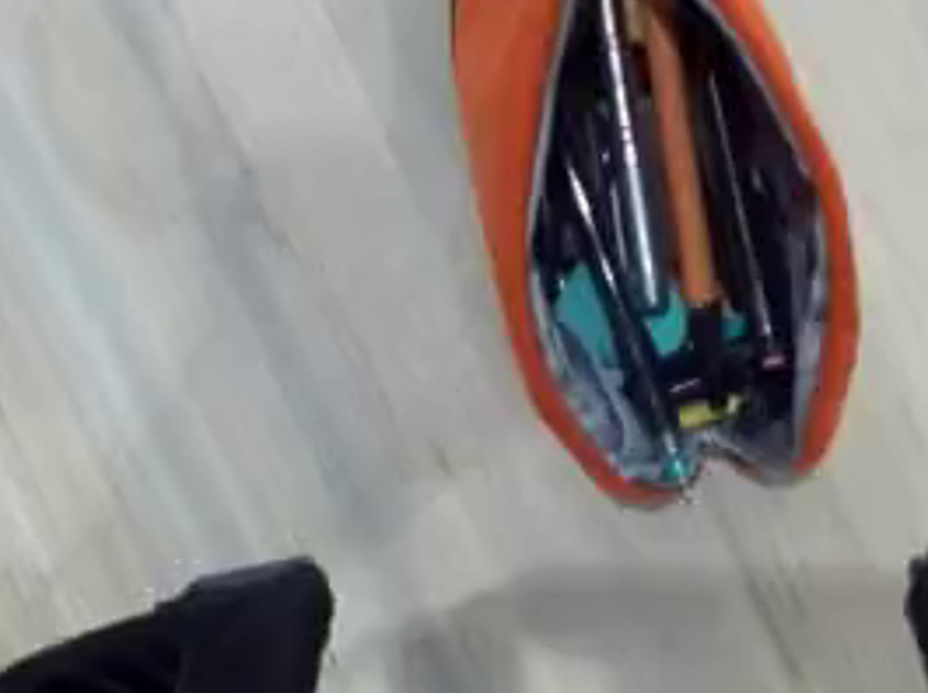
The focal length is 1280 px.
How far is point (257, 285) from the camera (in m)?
0.432
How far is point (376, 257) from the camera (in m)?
0.433
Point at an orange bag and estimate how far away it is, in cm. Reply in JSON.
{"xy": [684, 365], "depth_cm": 41.2}
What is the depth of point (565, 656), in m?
0.436
